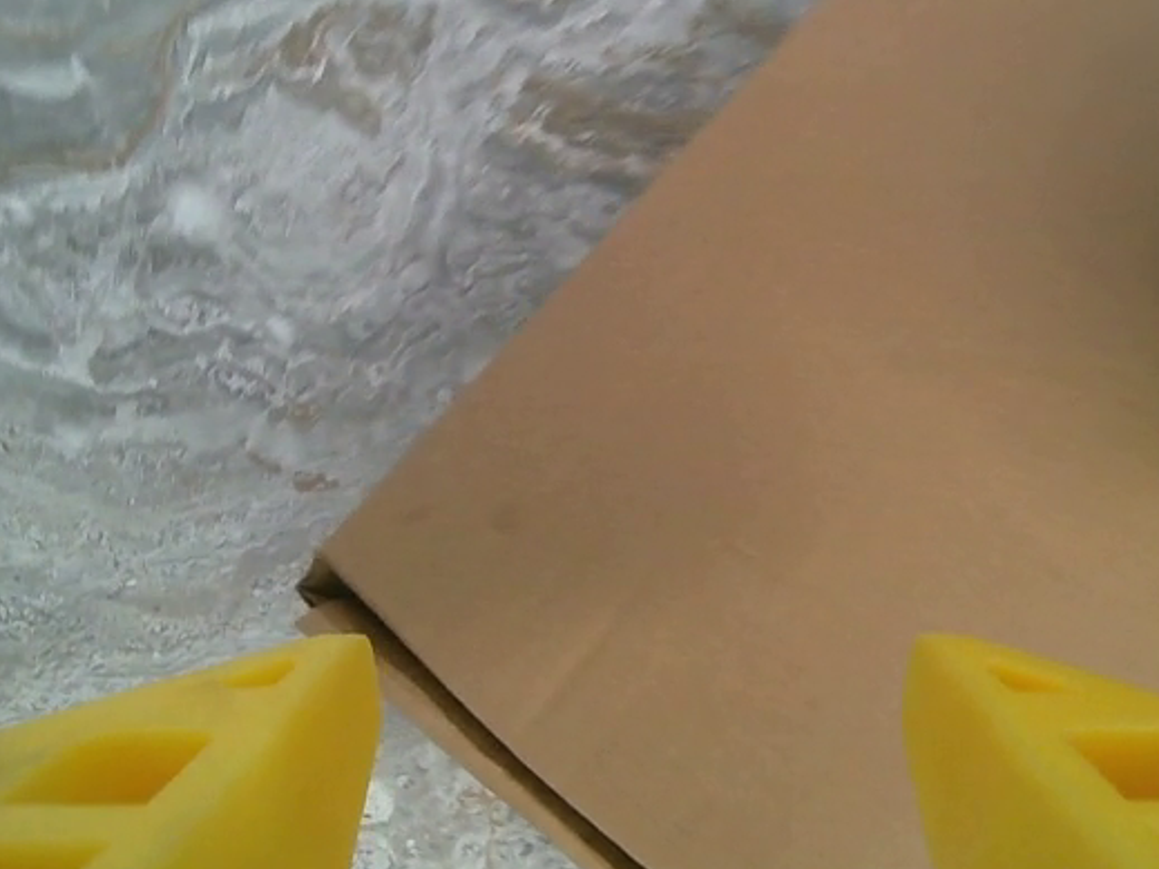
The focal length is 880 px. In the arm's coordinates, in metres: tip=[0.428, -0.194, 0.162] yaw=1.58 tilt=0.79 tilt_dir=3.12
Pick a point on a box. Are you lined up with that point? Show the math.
Box: pixel (912, 365)
Going straight down, the gripper lands at: (630, 675)
Error right in the picture ≈ 0.061 m
Error up in the picture ≈ 0.062 m
Picture right, in the arm's axes = (cos(yaw), sin(yaw)) = (cos(1.58), sin(1.58)) = (-0.009, 1.000)
Picture up, in the arm's axes = (-sin(yaw), cos(yaw)) = (-1.000, -0.009)
Move = error right * picture right + error up * picture up = 0.061 * (-0.009, 1.000) + 0.062 * (-1.000, -0.009) = (-0.063, 0.060) m
Target = tip + move = (0.428, -0.194) + (-0.063, 0.060) = (0.365, -0.134) m
Distance to move = sqrt((-0.063)^2 + 0.060^2) = 0.087 m
Lined up (within 0.02 m)? 0.087 >= 0.02, so no
